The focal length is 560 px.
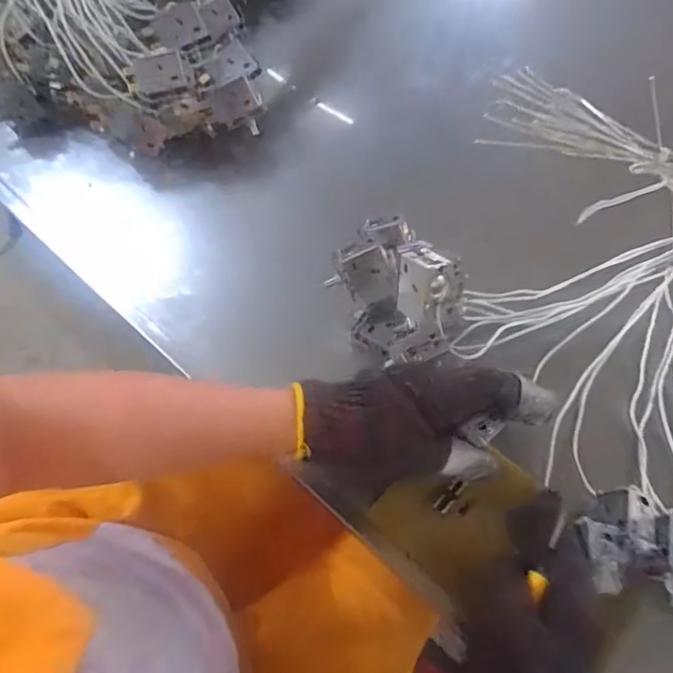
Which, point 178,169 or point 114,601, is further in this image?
point 178,169

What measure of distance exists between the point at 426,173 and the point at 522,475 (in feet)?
1.424

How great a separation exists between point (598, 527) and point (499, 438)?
5.43 inches

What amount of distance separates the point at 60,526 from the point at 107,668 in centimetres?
16.2

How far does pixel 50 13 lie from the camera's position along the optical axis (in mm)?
583

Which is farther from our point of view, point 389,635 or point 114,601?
point 389,635

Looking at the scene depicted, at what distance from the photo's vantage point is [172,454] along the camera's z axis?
13.42 inches

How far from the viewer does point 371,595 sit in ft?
1.651

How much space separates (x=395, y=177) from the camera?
0.710m

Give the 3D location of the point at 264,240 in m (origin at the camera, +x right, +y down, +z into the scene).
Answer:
(-0.094, -0.128, 0.764)

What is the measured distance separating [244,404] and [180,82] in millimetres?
352

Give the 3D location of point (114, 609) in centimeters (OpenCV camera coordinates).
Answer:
(-13.8, 17.2, 36.4)

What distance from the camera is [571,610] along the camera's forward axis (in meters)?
0.358

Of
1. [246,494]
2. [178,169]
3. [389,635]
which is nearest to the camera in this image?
[389,635]

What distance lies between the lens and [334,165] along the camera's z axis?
0.710 m

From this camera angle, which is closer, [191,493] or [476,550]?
[476,550]

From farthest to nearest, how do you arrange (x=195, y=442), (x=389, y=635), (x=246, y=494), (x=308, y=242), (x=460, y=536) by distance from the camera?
(x=308, y=242) → (x=246, y=494) → (x=389, y=635) → (x=460, y=536) → (x=195, y=442)

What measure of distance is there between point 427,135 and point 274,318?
32.4 cm

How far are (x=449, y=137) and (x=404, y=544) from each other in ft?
1.623

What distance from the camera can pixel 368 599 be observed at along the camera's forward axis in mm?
501

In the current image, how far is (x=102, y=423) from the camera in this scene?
13.04 inches

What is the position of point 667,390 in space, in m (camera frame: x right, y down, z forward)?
(0.269, 0.043, 0.423)

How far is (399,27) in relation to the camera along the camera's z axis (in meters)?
0.674
